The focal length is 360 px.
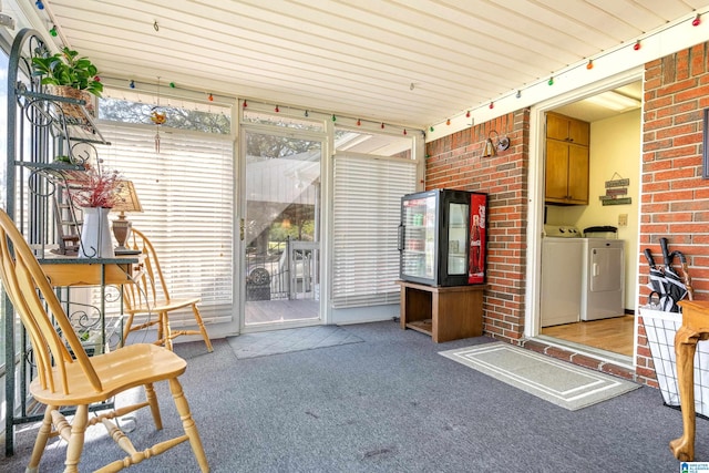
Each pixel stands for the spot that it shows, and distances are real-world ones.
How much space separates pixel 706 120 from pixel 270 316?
12.3 feet

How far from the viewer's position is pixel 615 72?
8.74 ft

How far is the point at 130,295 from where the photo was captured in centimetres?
290

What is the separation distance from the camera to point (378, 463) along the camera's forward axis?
5.18 feet

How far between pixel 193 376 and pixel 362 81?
2.75m

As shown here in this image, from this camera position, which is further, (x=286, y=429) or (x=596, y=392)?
(x=596, y=392)

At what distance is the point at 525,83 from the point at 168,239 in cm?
350

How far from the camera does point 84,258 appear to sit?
1632mm

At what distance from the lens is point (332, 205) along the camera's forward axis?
4008 mm

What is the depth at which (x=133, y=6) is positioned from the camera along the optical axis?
218 centimetres

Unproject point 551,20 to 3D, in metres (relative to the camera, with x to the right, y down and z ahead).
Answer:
(1.25, -1.37, 2.31)

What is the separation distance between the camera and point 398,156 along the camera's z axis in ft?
14.8

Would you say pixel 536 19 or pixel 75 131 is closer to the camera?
pixel 536 19

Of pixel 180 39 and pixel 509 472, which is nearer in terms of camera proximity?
pixel 509 472

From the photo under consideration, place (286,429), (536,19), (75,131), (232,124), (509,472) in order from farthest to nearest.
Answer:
(232,124), (75,131), (536,19), (286,429), (509,472)

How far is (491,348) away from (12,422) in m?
3.17

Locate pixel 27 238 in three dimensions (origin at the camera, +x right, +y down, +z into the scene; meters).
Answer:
(-1.80, 0.01, 1.99)

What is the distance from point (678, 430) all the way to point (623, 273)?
3.00m

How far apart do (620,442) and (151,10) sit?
3507 mm

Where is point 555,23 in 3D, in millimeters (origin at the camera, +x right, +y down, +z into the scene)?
(1300, -1375, 2352)

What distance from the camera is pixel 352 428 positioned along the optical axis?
1871 mm

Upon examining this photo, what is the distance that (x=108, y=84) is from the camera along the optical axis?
3086 millimetres

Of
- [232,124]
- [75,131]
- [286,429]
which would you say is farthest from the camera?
[232,124]
